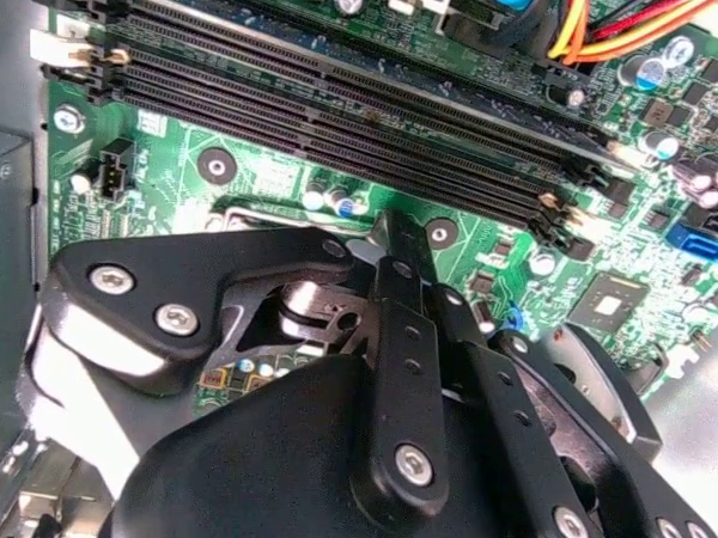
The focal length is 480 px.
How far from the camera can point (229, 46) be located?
12.2 cm

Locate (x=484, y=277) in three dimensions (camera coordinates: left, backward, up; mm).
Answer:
(-44, -169, -3)

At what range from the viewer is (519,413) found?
0.287 feet

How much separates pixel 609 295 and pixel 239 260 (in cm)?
14.0

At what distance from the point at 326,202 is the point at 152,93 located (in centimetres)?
5.8

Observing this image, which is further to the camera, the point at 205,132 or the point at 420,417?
the point at 205,132

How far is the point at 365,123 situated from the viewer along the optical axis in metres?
0.136

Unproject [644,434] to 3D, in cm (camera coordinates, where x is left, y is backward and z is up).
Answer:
(-7.1, -11.8, -4.1)

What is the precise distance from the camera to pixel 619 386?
0.128 m

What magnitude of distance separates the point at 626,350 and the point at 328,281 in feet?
0.452

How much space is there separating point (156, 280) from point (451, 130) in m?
0.092

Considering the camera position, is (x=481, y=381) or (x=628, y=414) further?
(x=628, y=414)

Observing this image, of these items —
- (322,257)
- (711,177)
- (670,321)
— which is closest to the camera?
(322,257)

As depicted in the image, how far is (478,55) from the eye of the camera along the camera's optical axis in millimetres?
131

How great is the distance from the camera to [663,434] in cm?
21.2

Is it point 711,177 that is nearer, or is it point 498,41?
point 498,41

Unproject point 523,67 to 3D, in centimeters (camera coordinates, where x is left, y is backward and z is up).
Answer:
(-4.6, -13.2, 5.7)

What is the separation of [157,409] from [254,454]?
0.059 ft

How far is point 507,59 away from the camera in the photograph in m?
0.131

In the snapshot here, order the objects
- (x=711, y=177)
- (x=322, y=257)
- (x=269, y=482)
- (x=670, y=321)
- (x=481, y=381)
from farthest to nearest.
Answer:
1. (x=670, y=321)
2. (x=711, y=177)
3. (x=322, y=257)
4. (x=481, y=381)
5. (x=269, y=482)

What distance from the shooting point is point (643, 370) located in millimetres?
179

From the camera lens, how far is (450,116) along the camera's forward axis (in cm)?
13.6

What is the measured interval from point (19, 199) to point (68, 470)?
117 millimetres
